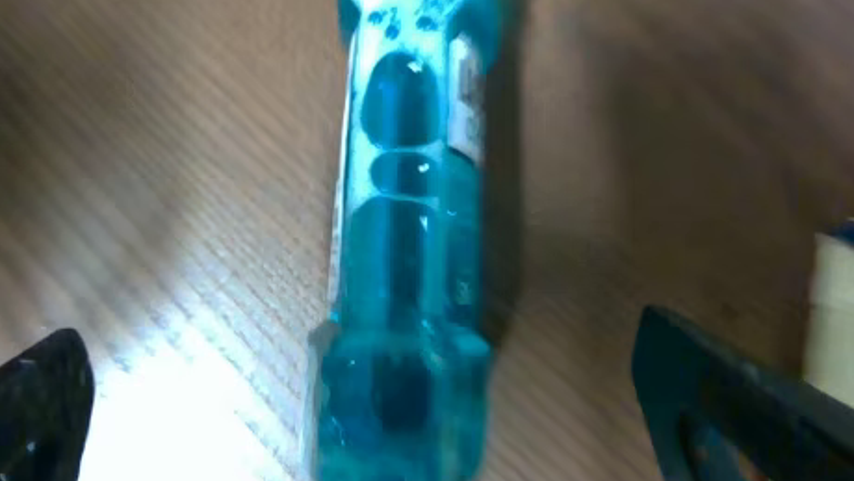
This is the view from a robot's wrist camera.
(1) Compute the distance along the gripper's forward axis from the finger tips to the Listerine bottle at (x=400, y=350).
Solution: about 0.6 cm
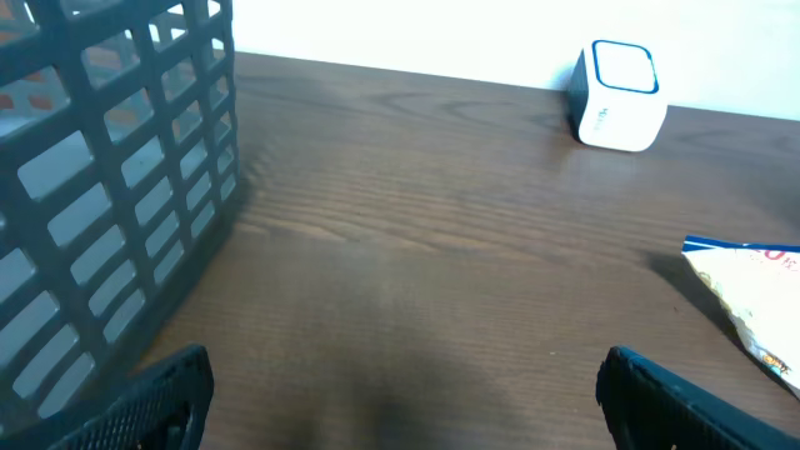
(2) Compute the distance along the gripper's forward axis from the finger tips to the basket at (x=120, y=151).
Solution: about 8.7 cm
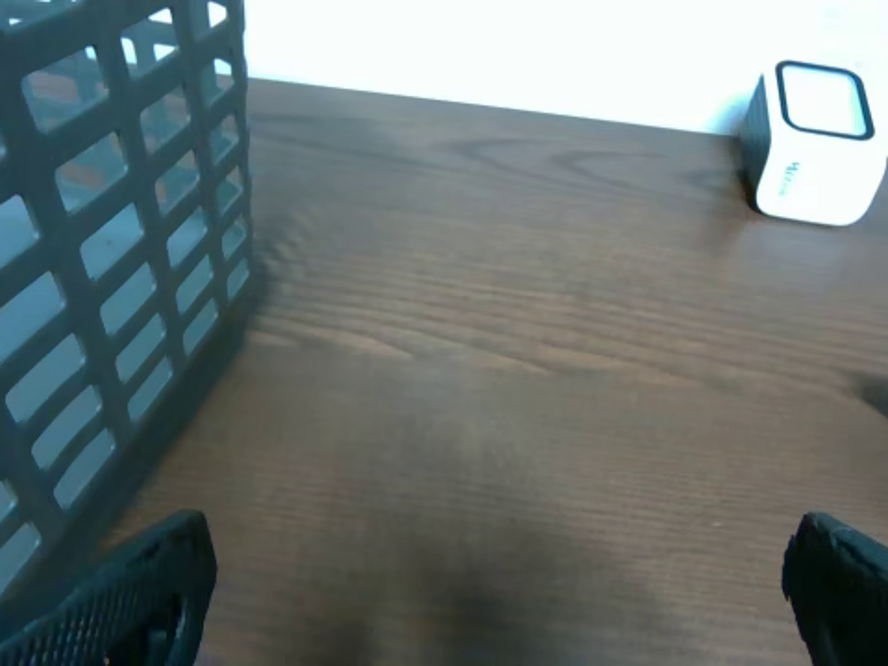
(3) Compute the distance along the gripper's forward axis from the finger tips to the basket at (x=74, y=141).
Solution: about 8.7 cm
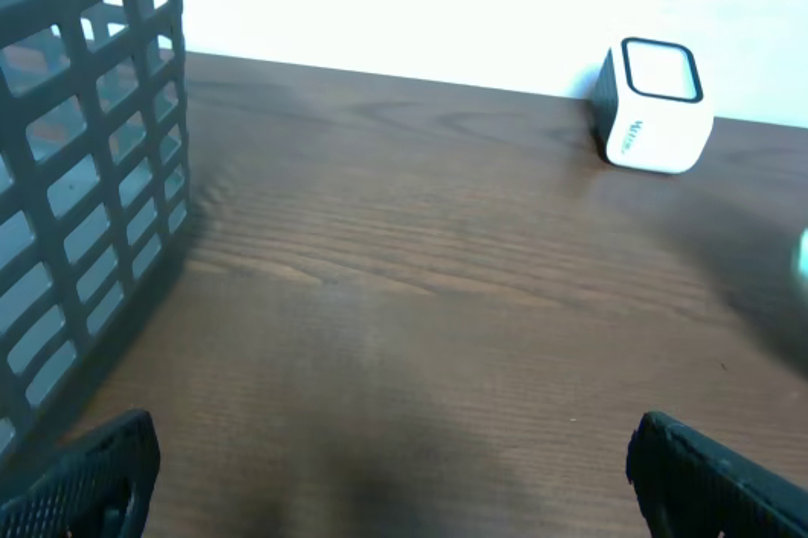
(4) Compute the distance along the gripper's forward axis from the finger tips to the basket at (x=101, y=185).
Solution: about 11.7 cm
